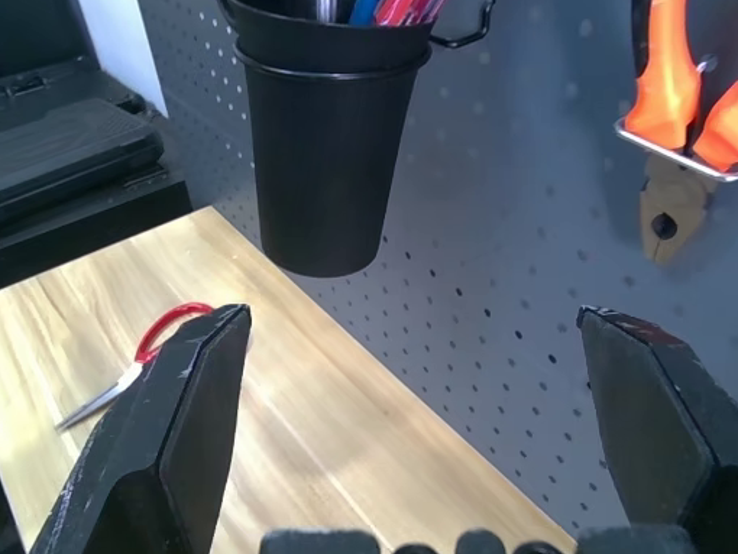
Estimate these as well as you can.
camera to pixel (643,136) distance pls
Options: 9.1 cm | 18.8 cm | 4.4 cm
Answer: 18.8 cm
camera to pixel (337,222) distance pls
Options: 13.2 cm | 6.8 cm | 3.5 cm | 25.6 cm
Answer: 25.6 cm
camera to pixel (541,287) distance pls
Options: 30.1 cm | 20.8 cm
Answer: 30.1 cm
camera to pixel (401,318) distance pls
Options: 85.3 cm | 168.0 cm | 22.0 cm | 43.3 cm
Answer: 43.3 cm
camera to pixel (172,388) distance pls
Options: 28.4 cm | 9.2 cm | 50.0 cm | 16.1 cm
Answer: 9.2 cm
camera to pixel (324,91) distance pls
Options: 32.5 cm | 21.6 cm
Answer: 21.6 cm
